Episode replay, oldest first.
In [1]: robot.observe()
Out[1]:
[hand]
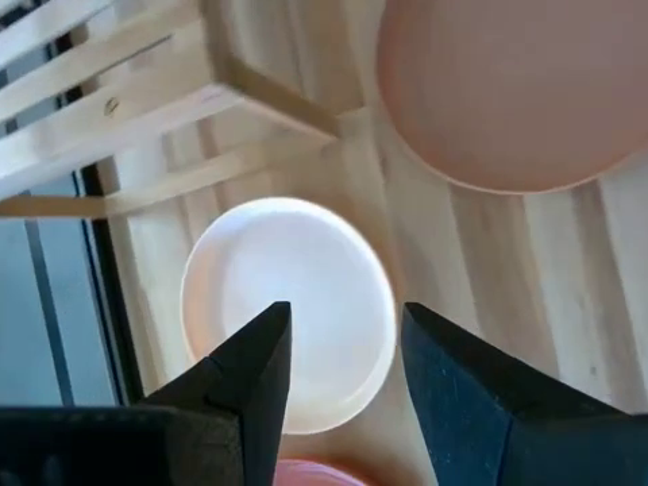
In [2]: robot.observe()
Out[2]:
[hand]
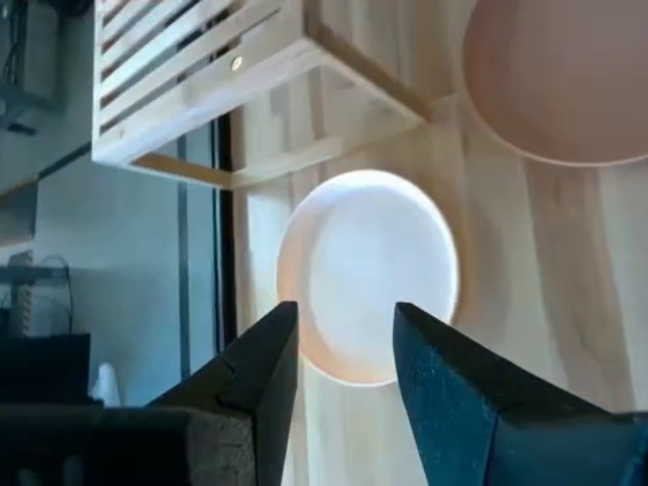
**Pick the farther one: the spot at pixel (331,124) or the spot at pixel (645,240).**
The spot at pixel (331,124)

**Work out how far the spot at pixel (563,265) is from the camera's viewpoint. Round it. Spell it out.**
Thirty centimetres

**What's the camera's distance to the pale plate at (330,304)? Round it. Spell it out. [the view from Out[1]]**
Thirty-four centimetres

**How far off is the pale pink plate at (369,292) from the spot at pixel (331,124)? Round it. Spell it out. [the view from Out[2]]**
Seventeen centimetres

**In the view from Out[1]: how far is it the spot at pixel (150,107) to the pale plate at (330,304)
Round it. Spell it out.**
Twenty centimetres

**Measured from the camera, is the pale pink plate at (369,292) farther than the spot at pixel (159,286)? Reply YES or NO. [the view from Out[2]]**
NO

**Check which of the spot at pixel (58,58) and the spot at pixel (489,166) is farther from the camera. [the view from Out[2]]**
The spot at pixel (58,58)

